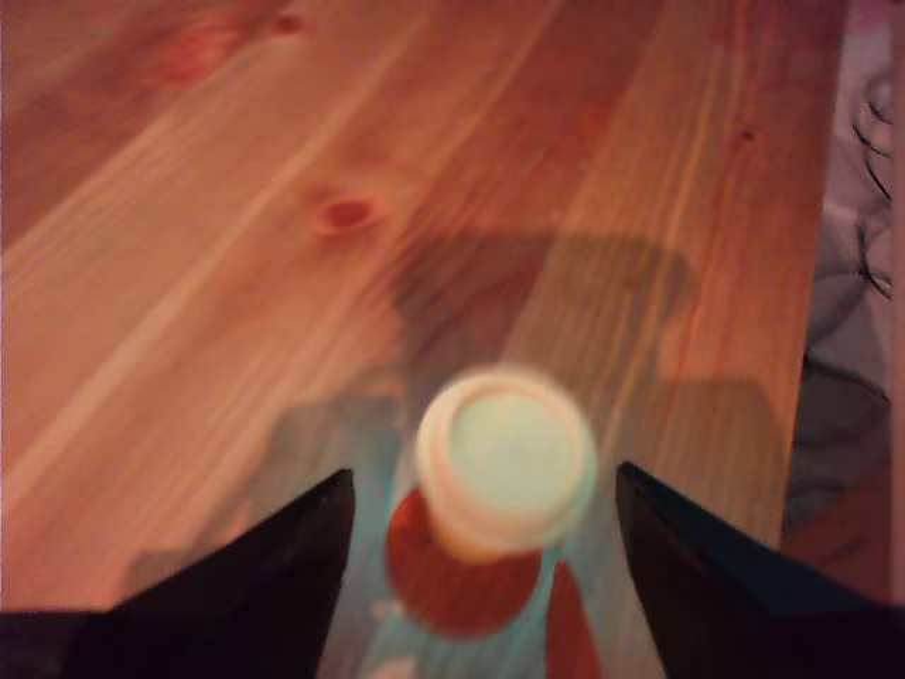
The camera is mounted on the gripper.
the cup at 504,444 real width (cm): 4
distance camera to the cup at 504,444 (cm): 13
